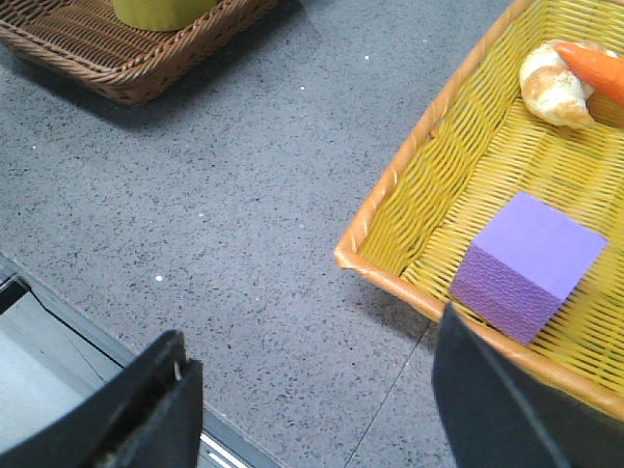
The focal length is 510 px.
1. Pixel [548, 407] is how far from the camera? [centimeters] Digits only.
7.9
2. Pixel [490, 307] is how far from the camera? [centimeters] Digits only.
33.2
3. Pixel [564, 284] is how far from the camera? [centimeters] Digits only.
29.5
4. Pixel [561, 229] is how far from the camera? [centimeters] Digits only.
31.9
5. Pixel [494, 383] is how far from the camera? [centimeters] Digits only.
8.6
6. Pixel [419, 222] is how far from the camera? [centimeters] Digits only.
37.3
